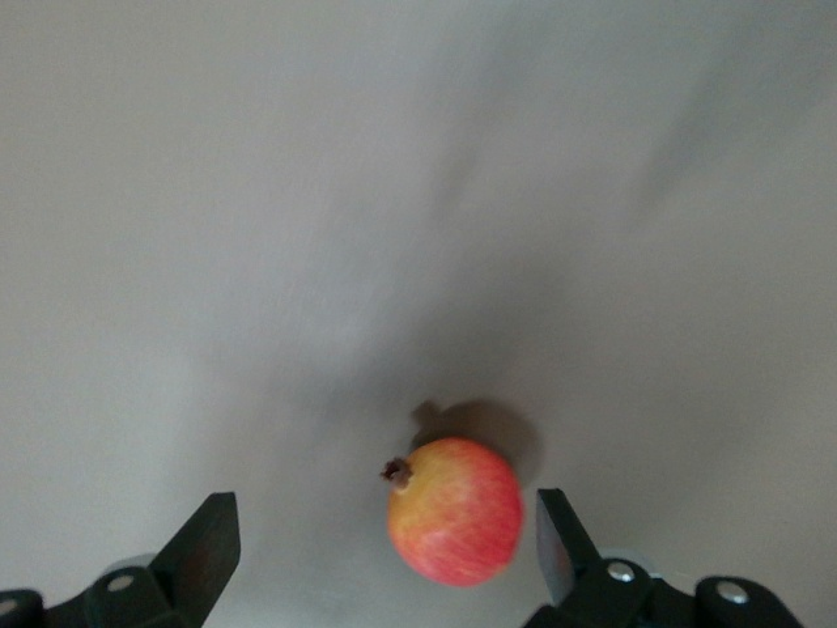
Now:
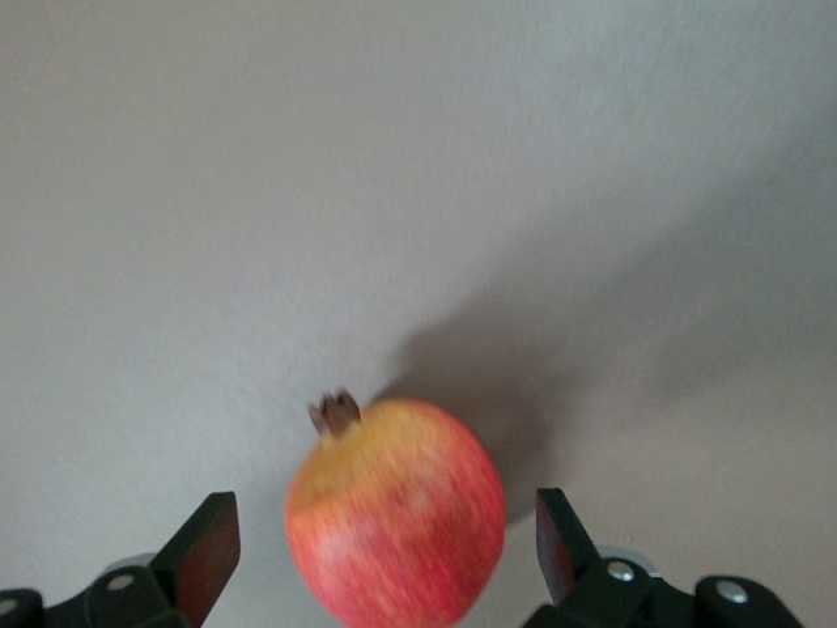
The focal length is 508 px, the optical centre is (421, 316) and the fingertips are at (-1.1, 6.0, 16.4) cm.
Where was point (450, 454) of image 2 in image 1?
[474, 480]
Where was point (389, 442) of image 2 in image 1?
[435, 488]
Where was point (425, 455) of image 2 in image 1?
[459, 488]
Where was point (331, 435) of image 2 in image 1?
[399, 489]
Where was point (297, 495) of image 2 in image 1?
[392, 529]
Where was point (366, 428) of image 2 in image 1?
[419, 480]
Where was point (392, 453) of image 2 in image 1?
[439, 493]
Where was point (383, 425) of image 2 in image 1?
[429, 476]
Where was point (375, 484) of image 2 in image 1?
[436, 515]
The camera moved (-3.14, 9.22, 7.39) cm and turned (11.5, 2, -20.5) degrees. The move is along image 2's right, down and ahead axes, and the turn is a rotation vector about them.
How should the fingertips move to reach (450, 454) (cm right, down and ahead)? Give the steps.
Same point in image 1: (474, 480)
Lens distortion: small
Without the rotation = (474, 480) rotated by (-11.5, -2, 20.5) degrees = (375, 606)
Shift in y = 606 - 454 = 152 px
Pixels from centre = 606 - 316 = 290 px
Depth = (focal length * move down - pixels from centre * move ahead) / shift = (508 * 9.22 - 290 * 7.39) / 152 = (4683.76 - 2143.1) / 152 = 2540.66 / 152 = 16.7 cm
Right of the camera = (x - centre x) * depth / focal length = (450 - 421) * 16.7 / 508 = 1.0 cm
Down from the camera = (y - centre y) * depth / focal length = (454 - 316) * 16.7 / 508 = 4.5 cm
From the fingertips = (right, down, depth) - fingertips = (1.0, 4.5, 16.7) - (-1.1, 6.0, 16.4) = (2.1, -1.5, 0.3) cm
Between the fingers? maybe
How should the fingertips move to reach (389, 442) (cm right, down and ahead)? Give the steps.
Same point in image 1: (435, 488)
Lens distortion: small
Without the rotation = (435, 488) rotated by (-11.5, -2, 20.5) degrees = (332, 600)
Shift in y = 600 - 442 = 158 px
Pixels from centre = 600 - 316 = 284 px
Depth = (focal length * move down - pixels from centre * move ahead) / shift = (508 * 9.22 - 284 * 7.39) / 158 = (4683.76 - 2098.76) / 158 = 2585 / 158 = 16.4 cm
Right of the camera = (x - centre x) * depth / focal length = (389 - 421) * 16.4 / 508 = -1.0 cm
Down from the camera = (y - centre y) * depth / focal length = (442 - 316) * 16.4 / 508 = 4.1 cm
From the fingertips = (right, down, depth) - fingertips = (-1.0, 4.1, 16.4) - (-1.1, 6.0, 16.4) = (0.1, -1.9, 0.0) cm
Between the fingers? no
